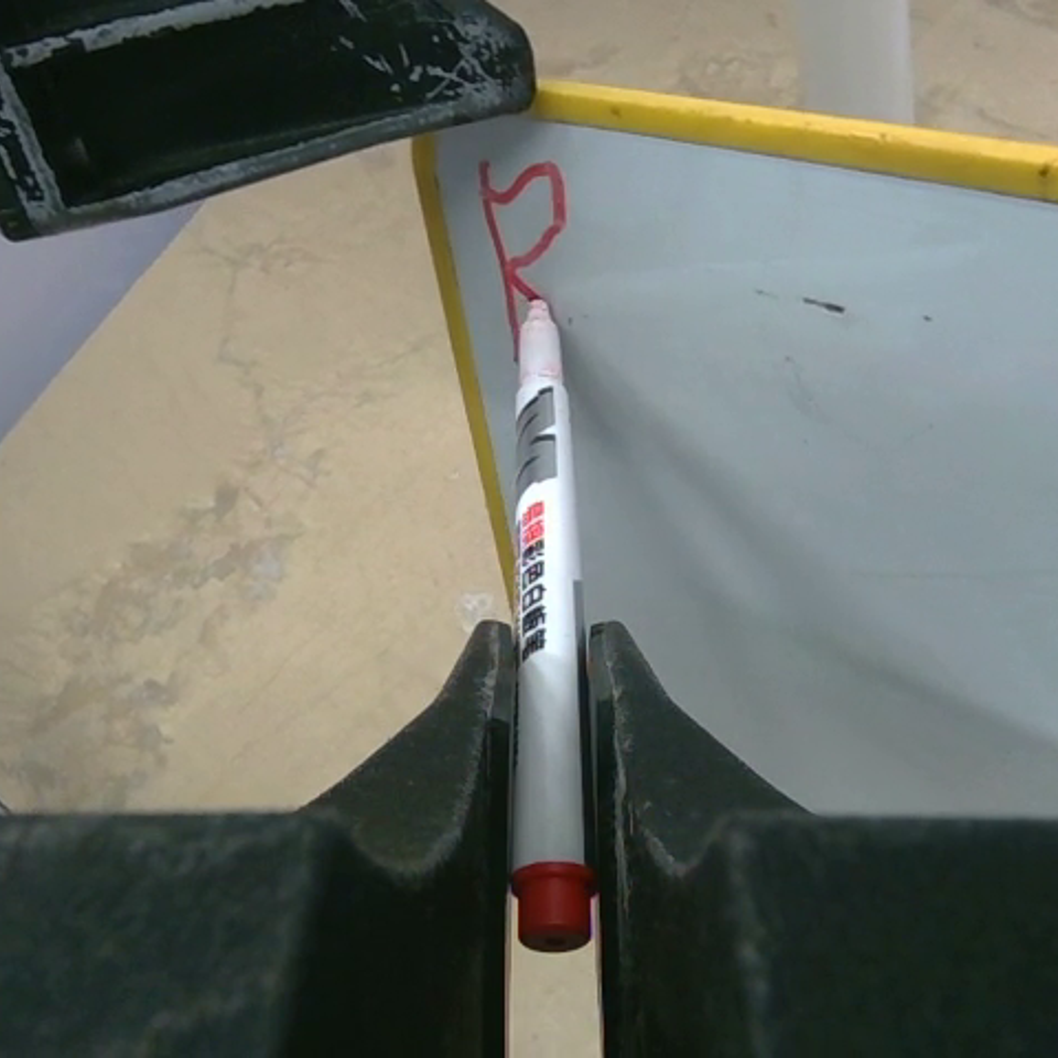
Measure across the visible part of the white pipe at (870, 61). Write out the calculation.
True size: about 2.5 cm
Endpoints: (799, 61), (911, 61)
Apparent size = 911 - 799 = 112 px
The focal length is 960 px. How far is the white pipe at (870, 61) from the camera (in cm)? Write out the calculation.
Distance = focal length * true size / apparent size = 960 * 2.5 / 112 = 21.4 cm
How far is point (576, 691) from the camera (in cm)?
12.9
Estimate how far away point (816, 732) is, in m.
0.225
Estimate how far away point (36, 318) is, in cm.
54.9
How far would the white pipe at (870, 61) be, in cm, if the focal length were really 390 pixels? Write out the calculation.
Distance = focal length * true size / apparent size = 390 * 2.5 / 112 = 8.7 cm
